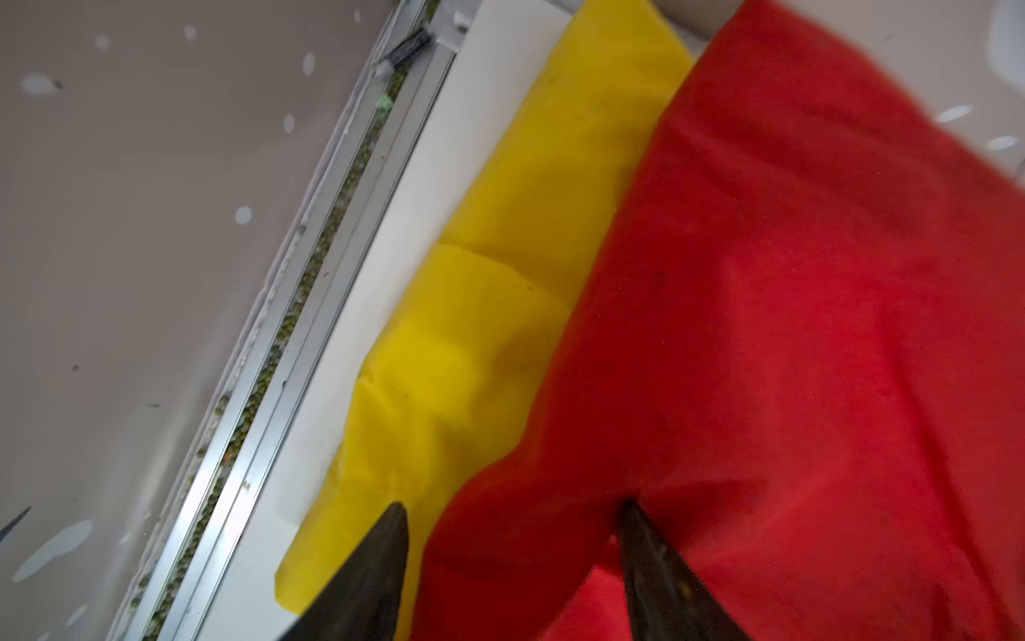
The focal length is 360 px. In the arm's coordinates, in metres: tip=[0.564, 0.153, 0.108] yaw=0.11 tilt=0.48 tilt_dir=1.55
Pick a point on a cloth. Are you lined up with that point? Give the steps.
Cloth: pixel (852, 350)
Spot straight below the gripper: (497, 446)
Gap right in the image: about 0.096 m
Gap up in the image: about 0.041 m
Image right, in the arm's axes = (cos(yaw), sin(yaw)) = (cos(0.11), sin(0.11)) = (0.994, 0.110)
Image up, in the arm's axes = (-sin(yaw), cos(yaw)) = (-0.110, 0.994)
Move = gap right * image right + gap up * image up = 0.096 * (0.994, 0.110) + 0.041 * (-0.110, 0.994) = (0.091, 0.051) m
New position = tip + move = (0.564, 0.153) + (0.091, 0.051) = (0.655, 0.204) m
Length of the move = sqrt(0.091^2 + 0.051^2) = 0.104 m
Lined up (within 0.02 m)? 0.104 >= 0.02, so no
